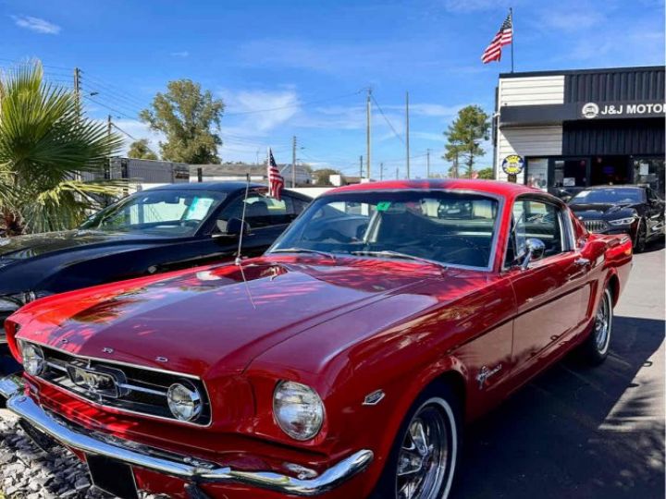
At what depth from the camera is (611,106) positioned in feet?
54.7

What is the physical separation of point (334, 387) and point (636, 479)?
2.08 metres

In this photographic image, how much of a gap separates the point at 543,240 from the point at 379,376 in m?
2.52

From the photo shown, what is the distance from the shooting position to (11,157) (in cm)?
632

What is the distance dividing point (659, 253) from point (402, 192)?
10.4 metres

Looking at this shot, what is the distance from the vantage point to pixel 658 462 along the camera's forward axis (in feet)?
10.3

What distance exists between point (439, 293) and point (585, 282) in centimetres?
201

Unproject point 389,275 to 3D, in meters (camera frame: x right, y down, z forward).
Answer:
(0.31, 0.14, 3.05)

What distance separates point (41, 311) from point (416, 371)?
188 centimetres

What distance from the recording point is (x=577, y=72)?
1741 centimetres

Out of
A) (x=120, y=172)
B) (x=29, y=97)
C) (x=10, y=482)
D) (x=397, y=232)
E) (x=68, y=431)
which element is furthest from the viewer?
(x=120, y=172)

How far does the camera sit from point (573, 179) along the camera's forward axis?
18.3 metres

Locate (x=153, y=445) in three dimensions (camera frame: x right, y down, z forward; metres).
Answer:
(-0.68, 0.74, 2.12)

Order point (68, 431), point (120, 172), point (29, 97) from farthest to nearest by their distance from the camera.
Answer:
1. point (120, 172)
2. point (29, 97)
3. point (68, 431)

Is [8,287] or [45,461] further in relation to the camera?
[8,287]

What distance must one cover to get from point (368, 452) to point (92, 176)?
6.78 metres

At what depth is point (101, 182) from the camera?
6785 mm

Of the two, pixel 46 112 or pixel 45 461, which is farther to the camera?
pixel 46 112

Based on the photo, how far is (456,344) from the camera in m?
2.53

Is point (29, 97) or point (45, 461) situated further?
point (29, 97)

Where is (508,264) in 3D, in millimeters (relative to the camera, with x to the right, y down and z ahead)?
(1027, 89, 3279)

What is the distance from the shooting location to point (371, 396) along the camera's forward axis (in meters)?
2.02

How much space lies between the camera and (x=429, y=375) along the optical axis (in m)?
2.31
